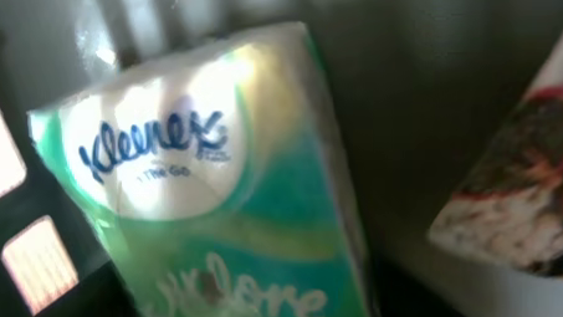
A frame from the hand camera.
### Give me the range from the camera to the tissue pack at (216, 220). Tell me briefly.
About 0.065 meters from the camera.

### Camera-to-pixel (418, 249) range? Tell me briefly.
Maybe 0.094 meters.

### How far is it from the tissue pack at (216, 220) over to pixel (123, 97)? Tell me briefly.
Roughly 0.025 meters.

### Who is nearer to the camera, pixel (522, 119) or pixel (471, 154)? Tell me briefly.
The closer one is pixel (522, 119).

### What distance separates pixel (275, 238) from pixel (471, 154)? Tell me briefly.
Somewhere around 0.043 meters.

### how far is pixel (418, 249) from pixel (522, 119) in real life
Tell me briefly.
Around 0.048 meters.

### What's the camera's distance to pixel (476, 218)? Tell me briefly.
It's 0.069 meters away.

